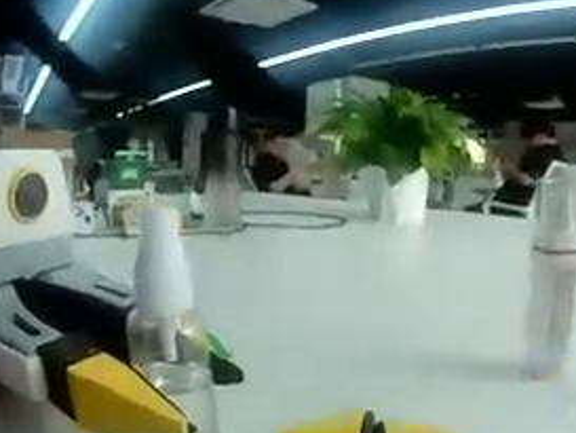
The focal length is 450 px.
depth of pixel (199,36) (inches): 189
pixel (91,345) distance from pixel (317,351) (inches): 7
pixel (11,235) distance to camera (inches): 8
